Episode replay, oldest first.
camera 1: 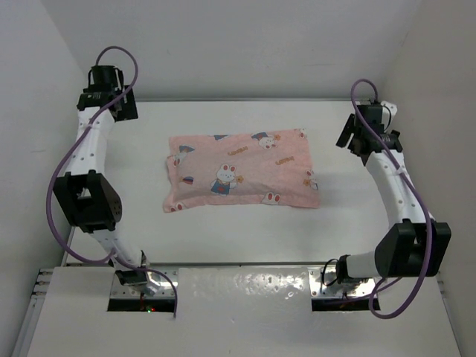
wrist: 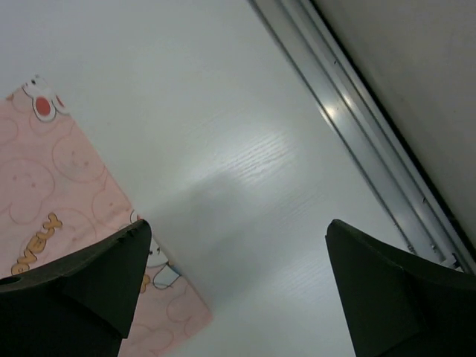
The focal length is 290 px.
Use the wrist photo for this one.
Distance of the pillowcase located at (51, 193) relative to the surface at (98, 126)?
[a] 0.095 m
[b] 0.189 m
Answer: [a] 0.095 m
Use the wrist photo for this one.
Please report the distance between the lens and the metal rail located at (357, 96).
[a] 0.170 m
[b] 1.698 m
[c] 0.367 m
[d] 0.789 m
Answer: [c] 0.367 m
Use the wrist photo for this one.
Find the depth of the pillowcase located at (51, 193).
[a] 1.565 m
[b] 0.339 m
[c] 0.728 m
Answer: [b] 0.339 m
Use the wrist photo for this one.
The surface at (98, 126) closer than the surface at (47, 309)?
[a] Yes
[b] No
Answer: [b] No
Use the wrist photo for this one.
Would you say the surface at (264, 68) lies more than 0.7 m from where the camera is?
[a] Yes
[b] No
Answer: [b] No
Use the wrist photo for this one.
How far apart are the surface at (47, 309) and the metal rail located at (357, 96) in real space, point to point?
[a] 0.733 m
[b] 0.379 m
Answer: [b] 0.379 m
